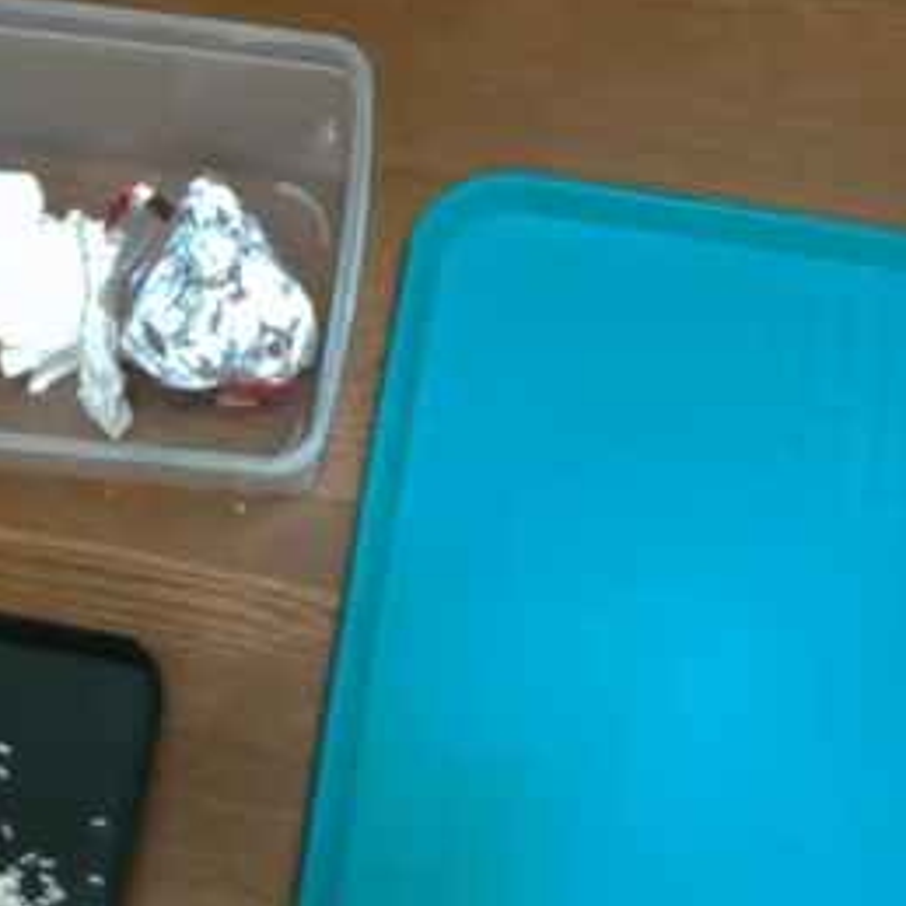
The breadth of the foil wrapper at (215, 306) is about 3 inches.
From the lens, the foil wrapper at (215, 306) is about 19 inches away.
